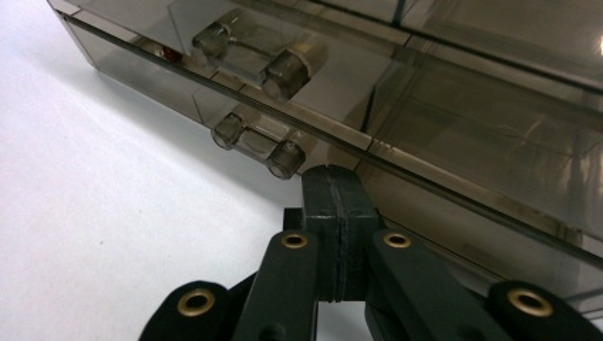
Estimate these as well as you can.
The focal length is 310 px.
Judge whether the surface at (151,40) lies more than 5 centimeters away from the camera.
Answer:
yep
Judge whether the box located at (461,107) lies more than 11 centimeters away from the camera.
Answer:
nope
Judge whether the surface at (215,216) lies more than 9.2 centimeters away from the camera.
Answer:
yep
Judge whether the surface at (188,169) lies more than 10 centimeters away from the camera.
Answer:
yep
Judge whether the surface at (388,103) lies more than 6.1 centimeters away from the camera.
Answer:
yep
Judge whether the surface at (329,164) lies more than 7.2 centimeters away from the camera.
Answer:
yep
